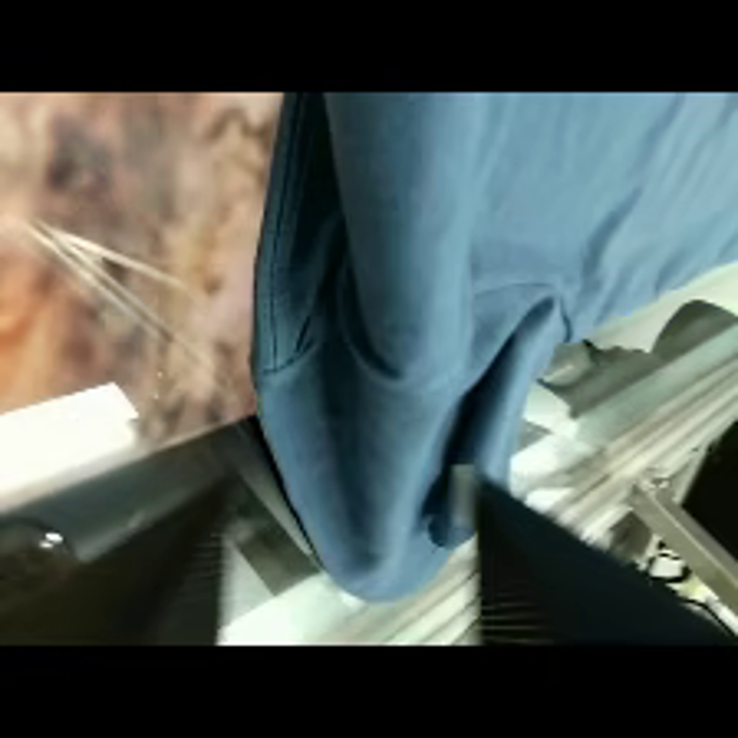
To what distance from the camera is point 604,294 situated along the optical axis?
32.8 cm

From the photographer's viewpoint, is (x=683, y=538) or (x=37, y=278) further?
(x=683, y=538)

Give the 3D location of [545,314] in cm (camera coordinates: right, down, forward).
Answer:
(7.2, -2.4, 28.6)

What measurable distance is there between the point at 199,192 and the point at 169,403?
2.06 inches

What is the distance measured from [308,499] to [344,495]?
1.6 cm

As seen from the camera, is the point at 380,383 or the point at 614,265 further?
the point at 614,265

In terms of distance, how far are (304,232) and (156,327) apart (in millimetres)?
42

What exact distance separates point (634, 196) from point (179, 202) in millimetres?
205

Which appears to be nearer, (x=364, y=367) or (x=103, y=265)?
(x=103, y=265)

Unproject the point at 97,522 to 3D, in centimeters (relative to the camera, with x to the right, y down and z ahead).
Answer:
(-6.0, 3.4, 19.1)

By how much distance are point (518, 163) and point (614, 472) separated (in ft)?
1.00

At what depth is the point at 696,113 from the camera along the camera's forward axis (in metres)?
0.30

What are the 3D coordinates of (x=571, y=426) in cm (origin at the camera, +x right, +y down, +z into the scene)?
(11.7, 2.3, 40.8)

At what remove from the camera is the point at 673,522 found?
1.668 feet

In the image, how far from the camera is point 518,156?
9.30 inches

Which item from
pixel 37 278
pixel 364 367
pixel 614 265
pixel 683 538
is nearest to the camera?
pixel 37 278

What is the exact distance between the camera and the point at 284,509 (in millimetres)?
249

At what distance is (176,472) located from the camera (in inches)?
7.93

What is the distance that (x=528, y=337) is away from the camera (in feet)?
0.92

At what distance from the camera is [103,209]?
148 mm

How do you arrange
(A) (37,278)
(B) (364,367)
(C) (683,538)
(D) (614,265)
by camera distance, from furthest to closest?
(C) (683,538) > (D) (614,265) > (B) (364,367) > (A) (37,278)

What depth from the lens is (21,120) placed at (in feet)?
0.42

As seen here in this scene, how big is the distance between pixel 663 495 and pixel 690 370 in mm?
91
